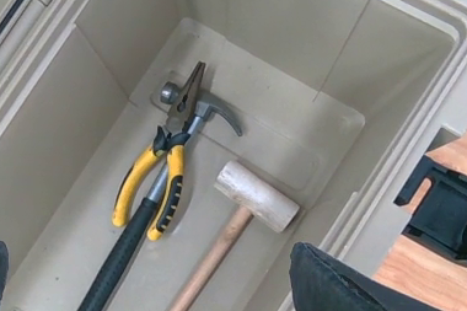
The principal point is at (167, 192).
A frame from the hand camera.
Suppose the fingertips of the gripper sit at the origin. Along the camera axes, x right, y down, z forward, where is the handle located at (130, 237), in cm?
-2.6, 2.1, 27.4
Determine where the wooden mallet lies with respect to the gripper's fingertips, reporting x, y, z in cm with camera axes x right, y down, z forward.
8.5, -1.2, 25.6
